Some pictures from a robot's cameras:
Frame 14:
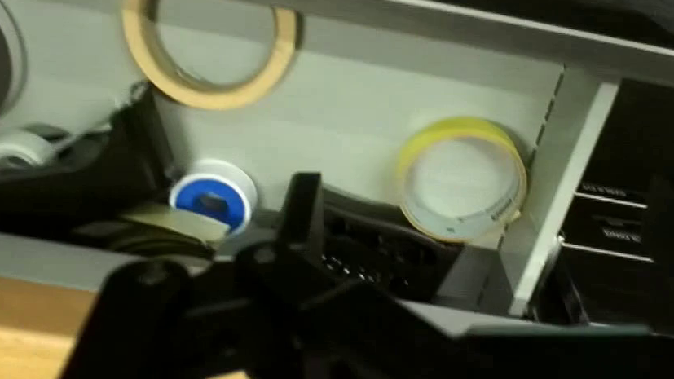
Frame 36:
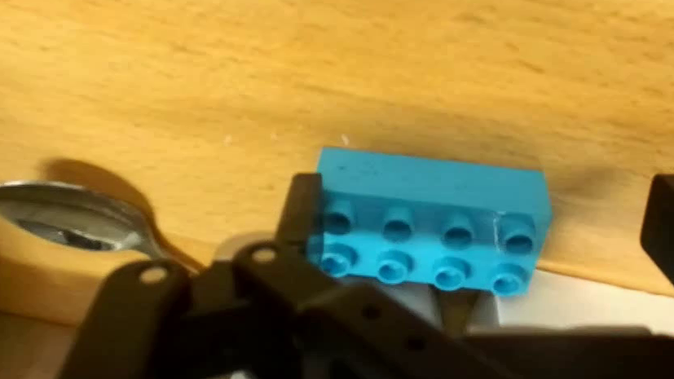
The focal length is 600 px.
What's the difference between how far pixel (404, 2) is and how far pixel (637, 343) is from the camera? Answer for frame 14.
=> 0.214 m behind.
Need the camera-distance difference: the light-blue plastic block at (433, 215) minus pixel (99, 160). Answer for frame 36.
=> About -0.027 m.
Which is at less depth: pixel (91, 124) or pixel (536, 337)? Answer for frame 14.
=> Pixel (536, 337) is closer.
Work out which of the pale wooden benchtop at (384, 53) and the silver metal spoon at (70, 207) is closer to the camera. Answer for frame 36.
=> The pale wooden benchtop is in front.
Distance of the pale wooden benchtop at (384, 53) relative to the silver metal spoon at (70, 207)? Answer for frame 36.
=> About 0.104 m apart.
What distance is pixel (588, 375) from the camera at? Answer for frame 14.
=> I'd say 0.085 m.
